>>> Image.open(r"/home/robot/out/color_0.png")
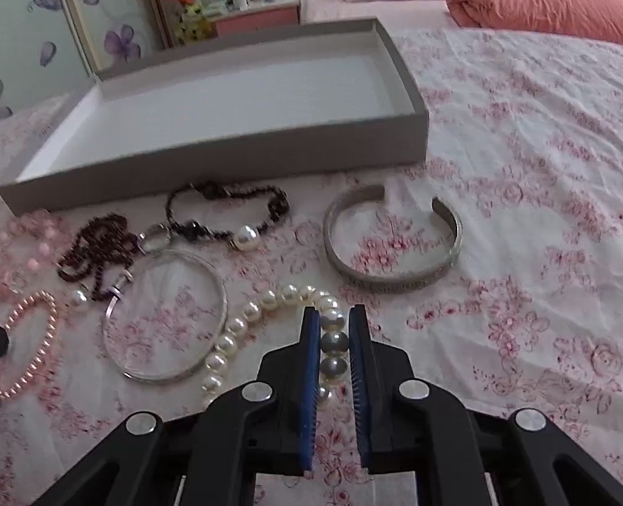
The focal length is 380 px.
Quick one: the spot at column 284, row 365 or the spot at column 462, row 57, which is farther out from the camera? the spot at column 462, row 57
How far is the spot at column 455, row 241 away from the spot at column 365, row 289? about 4.7 cm
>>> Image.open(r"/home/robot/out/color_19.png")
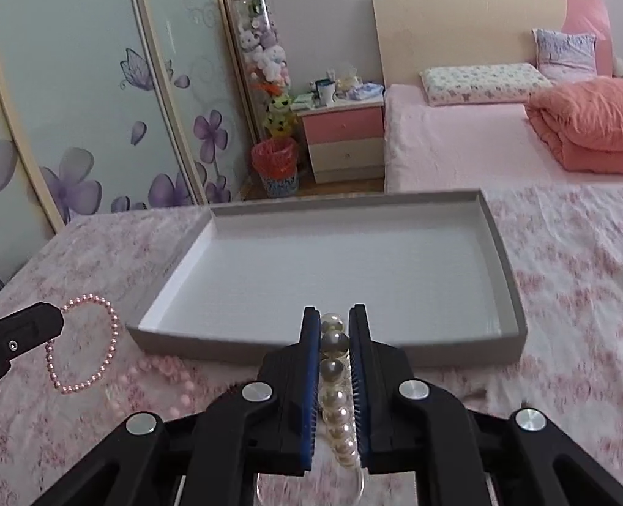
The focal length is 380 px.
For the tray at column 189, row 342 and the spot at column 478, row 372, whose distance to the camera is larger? the tray at column 189, row 342
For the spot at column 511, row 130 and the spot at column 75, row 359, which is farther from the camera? the spot at column 511, row 130
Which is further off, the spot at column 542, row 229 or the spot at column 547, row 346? the spot at column 542, row 229
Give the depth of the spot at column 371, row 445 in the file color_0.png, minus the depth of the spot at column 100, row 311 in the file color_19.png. -32.3 cm
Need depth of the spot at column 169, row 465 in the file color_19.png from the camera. about 6.1 cm
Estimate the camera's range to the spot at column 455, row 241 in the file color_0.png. about 16.4 cm
